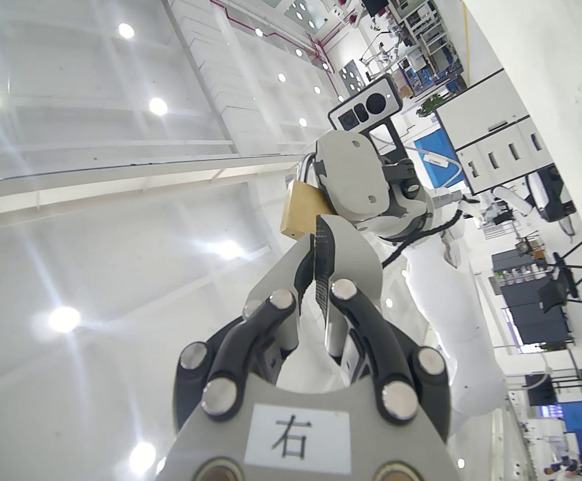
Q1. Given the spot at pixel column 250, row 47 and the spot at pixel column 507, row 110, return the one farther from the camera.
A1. The spot at pixel column 250, row 47.

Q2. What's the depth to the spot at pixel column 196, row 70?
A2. 3.82 m.

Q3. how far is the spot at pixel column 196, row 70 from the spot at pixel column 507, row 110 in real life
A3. 4.22 m.

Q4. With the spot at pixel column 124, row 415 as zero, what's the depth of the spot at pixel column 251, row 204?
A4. 1.60 m.

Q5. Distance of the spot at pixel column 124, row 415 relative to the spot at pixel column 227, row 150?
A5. 3.33 m.

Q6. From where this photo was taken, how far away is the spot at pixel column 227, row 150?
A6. 3.72 m.

